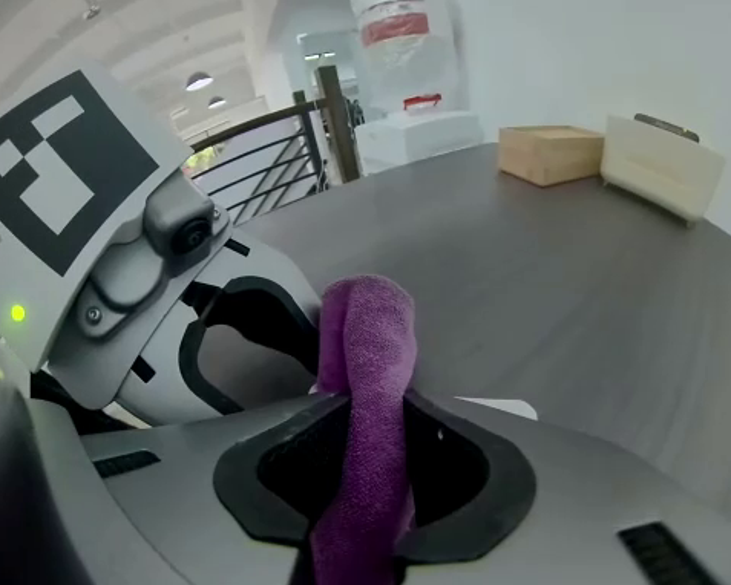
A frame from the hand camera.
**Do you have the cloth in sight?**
yes

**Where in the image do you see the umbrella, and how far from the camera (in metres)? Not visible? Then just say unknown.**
unknown

